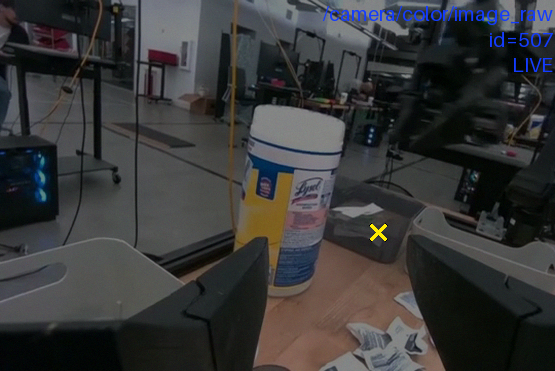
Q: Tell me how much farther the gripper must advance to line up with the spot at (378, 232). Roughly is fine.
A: About 15 in.
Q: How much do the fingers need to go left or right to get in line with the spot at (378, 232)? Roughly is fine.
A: Right by 4 in.
